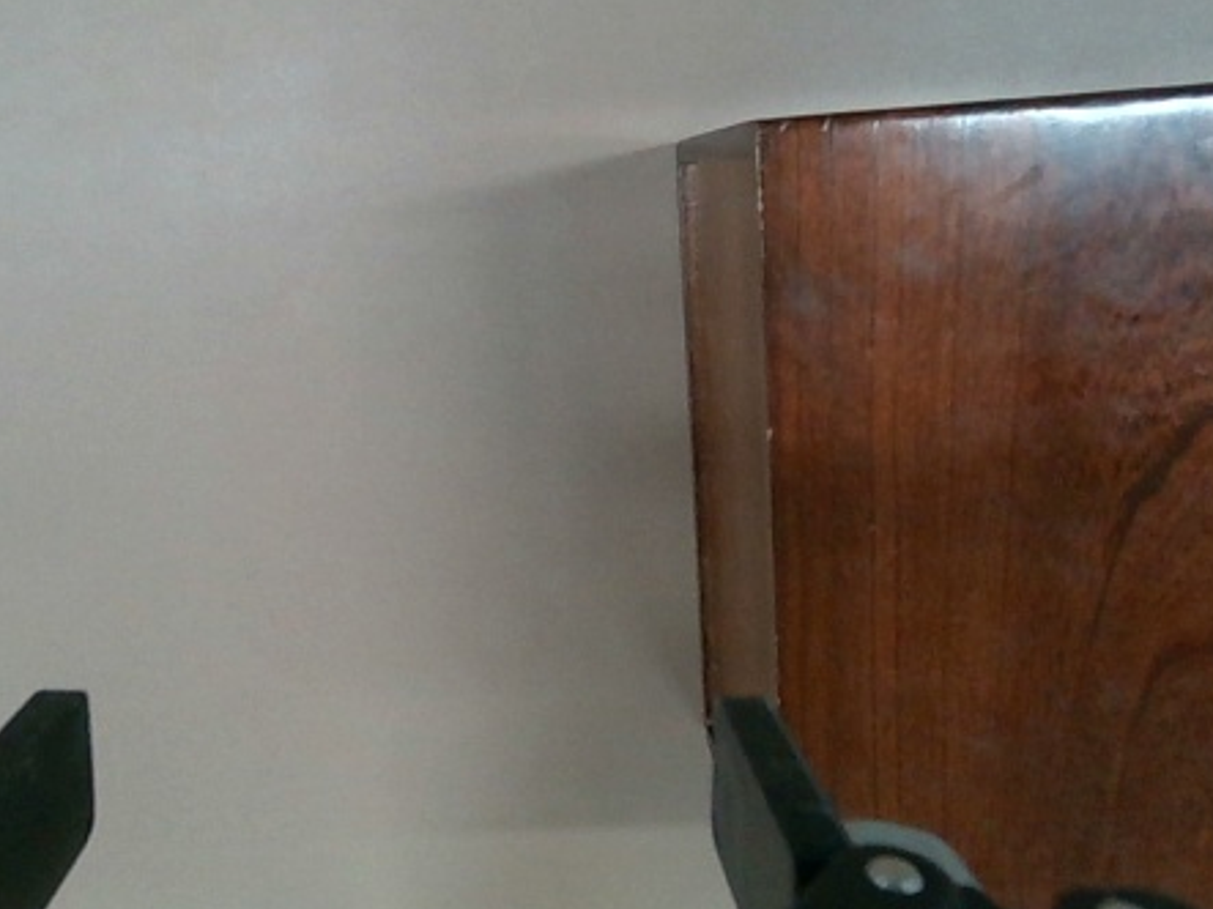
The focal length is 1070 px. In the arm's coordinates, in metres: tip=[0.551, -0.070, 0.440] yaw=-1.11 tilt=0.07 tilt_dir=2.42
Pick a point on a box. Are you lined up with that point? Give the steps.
Box: pixel (1063, 505)
Spot straight below the gripper: (502, 371)
Error right in the picture ≈ 0.212 m
Error up in the picture ≈ -0.025 m
Picture right, in the arm's axes = (cos(yaw), sin(yaw)) = (cos(-1.11), sin(-1.11)) = (0.445, -0.896)
Picture up, in the arm's axes = (-sin(yaw), cos(yaw)) = (0.896, 0.445)
Move = error right · picture right + error up · picture up = 0.212 · (0.445, -0.896) + (-0.025) · (0.896, 0.445) = (0.072, -0.201) m
Goal = tip + move = (0.551, -0.070) + (0.072, -0.201) = (0.623, -0.271) m
Length of the move = √(0.072² + (-0.201)²) = 0.214 m
Lined up (within 0.02 m)? 0.214 ≥ 0.02, so no
